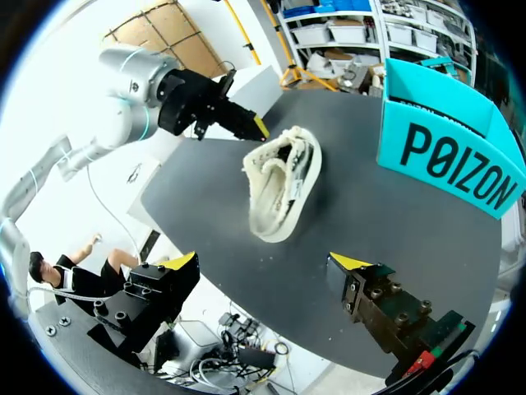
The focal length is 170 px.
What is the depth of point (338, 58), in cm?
157.7
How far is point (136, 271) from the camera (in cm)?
6.4
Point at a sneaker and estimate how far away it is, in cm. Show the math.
Location: (282, 169)
Edge pixels: (243, 166), (307, 195)
Size in pixels = √((307 − 243)² + (195 − 166)²) = 70 px
True size ≈ 12.5 cm
Distance from the camera = focal length × true size / size in pixels = 170 × 12.5 / 70 = 30.4 cm
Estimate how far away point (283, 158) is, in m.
0.33
